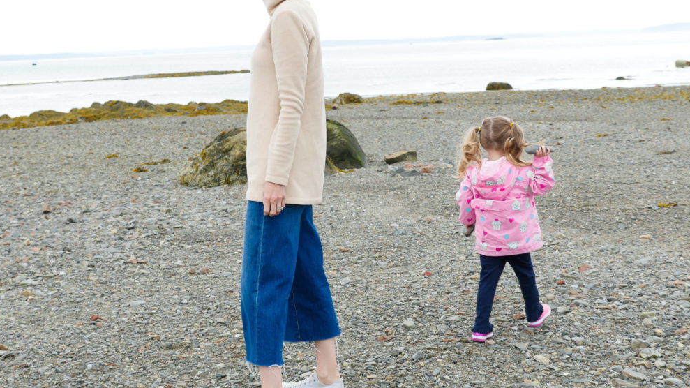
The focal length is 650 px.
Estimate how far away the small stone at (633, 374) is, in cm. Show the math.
Endpoints: (622, 369), (646, 379)
Actual size ~ 16.6 cm
Size in the image = sqrt((646 - 622)**2 + (379 - 369)**2) = 26 px
Depth = focal length * actual size / size in the image = 650 * 16.6 / 26 = 415.0 cm
